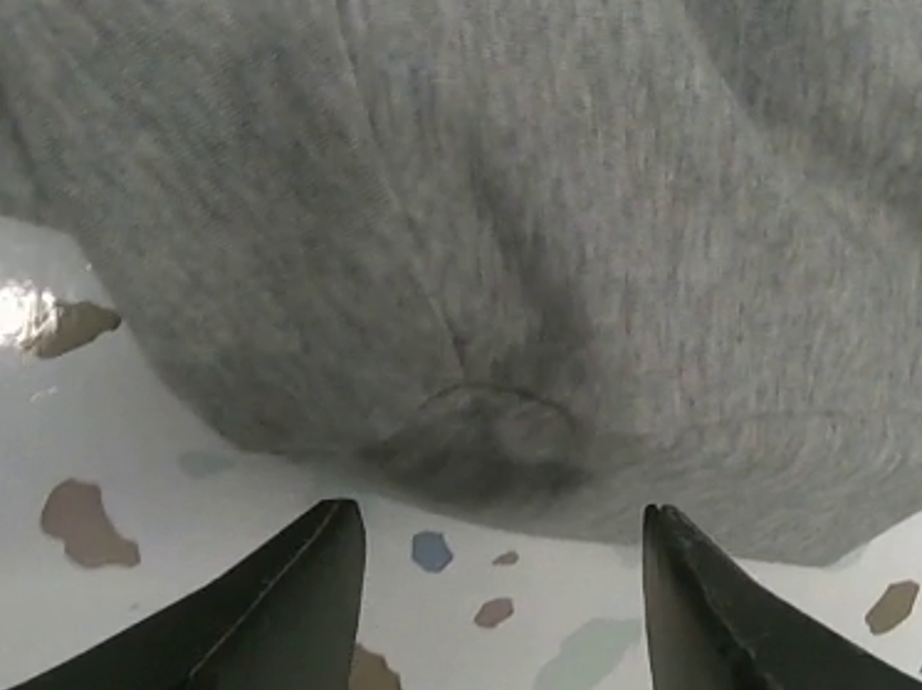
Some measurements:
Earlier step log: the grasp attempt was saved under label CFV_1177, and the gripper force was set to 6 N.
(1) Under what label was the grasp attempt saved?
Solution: The grasp attempt was saved under the label CFV_1177.
(2) Distance the end effector must still advance to draw even with the hem at (500, 510) in mm? Just the number.
Solution: 20
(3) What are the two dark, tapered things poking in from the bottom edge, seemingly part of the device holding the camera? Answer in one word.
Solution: Fingers
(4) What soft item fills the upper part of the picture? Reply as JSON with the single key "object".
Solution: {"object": "grey fabric"}
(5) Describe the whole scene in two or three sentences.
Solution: A piece of grey fabric with a visible seam and folds lies across a pale surface dotted with irregular brown, blue and greenish patches. Two dark gripper fingers reach in from the bottom, spread apart near the fabric's lower edge. A bright glare shows on the surface at the left.
